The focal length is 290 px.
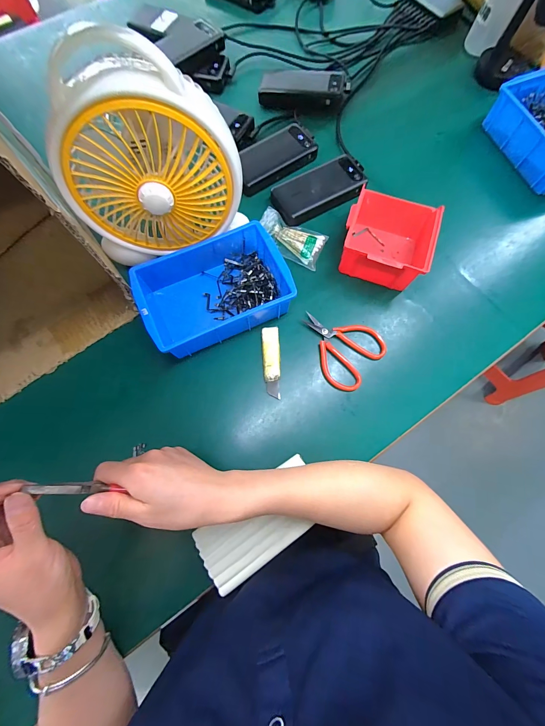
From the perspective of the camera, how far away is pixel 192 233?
0.41 meters

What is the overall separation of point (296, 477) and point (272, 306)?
219 millimetres

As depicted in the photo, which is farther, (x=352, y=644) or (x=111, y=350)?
(x=111, y=350)

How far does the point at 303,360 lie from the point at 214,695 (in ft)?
1.12

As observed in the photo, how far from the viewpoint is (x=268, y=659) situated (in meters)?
0.23

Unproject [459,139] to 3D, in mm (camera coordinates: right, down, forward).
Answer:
(356, -427, 552)

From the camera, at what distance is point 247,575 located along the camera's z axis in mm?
345

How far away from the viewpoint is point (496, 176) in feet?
1.78

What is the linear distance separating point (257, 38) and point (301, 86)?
180 mm

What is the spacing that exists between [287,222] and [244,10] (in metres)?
0.58

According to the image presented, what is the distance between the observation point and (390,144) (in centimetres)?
54.6

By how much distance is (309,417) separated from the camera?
0.41 metres

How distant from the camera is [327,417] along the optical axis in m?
0.41

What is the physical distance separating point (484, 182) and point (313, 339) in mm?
467

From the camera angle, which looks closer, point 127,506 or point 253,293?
point 127,506

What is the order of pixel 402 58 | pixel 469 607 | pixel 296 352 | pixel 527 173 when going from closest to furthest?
pixel 469 607 → pixel 296 352 → pixel 527 173 → pixel 402 58

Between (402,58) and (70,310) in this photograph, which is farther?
(402,58)

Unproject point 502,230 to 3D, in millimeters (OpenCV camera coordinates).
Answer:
(432, -248, 542)

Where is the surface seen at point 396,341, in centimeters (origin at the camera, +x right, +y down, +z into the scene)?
(19.6, -3.3, 45.6)

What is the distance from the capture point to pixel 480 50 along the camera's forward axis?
24.05 inches

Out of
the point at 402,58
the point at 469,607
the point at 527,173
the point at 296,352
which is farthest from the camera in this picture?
the point at 402,58

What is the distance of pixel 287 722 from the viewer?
190 millimetres

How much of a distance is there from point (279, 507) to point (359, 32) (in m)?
0.93
